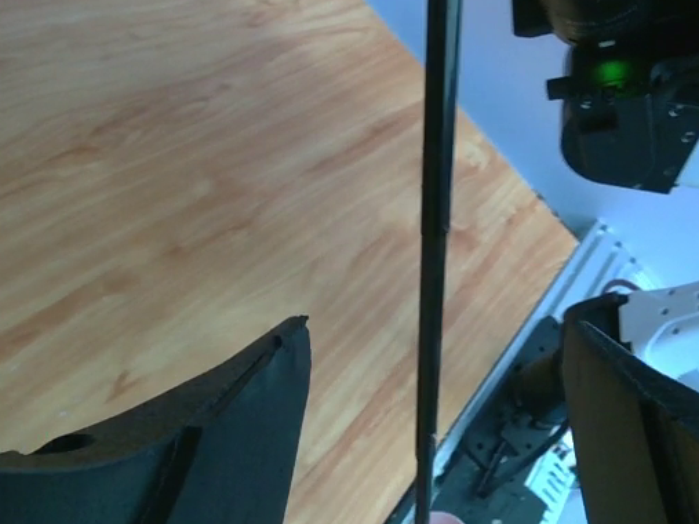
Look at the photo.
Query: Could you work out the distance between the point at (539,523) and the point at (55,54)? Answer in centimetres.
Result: 56.3 cm
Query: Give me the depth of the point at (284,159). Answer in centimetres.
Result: 57.0 cm
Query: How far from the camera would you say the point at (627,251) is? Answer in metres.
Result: 0.766 m
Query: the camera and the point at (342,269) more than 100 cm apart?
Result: No
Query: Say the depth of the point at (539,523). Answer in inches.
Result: 19.9 in
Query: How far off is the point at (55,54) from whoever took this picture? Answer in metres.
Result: 0.513 m
